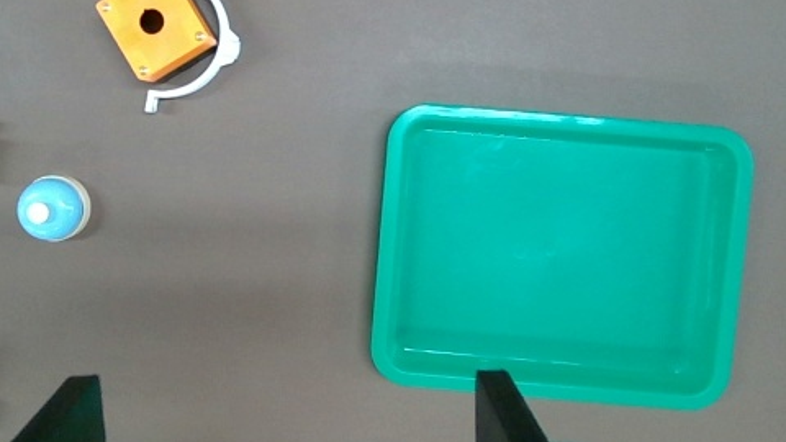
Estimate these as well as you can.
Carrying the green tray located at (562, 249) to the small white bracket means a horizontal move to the left in the frame.
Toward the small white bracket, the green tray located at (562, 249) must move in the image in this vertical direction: up.
